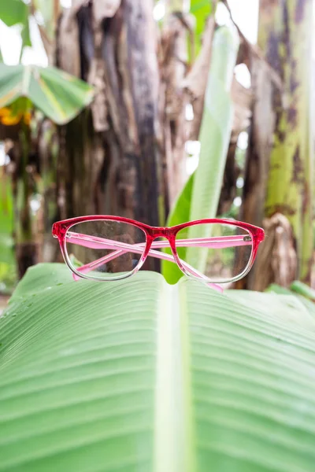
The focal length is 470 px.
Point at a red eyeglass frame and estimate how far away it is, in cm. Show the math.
Position in the image: (153, 235)
Opposite edges: (53, 235), (261, 240)
Apparent size = sqrt((261 - 53)**2 + (240 - 235)**2) = 208 px
True size ~ 13.2 cm
Depth = focal length * true size / apparent size = 470 * 13.2 / 208 = 29.8 cm
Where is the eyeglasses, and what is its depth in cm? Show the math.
Position in the image: (163, 244)
Opposite edges: (59, 242), (256, 250)
Apparent size = sqrt((256 - 59)**2 + (250 - 242)**2) = 197 px
True size ~ 13.1 cm
Depth = focal length * true size / apparent size = 470 * 13.1 / 197 = 31.3 cm
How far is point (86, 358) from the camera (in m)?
0.188
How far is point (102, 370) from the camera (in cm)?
18.3
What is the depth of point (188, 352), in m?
0.191
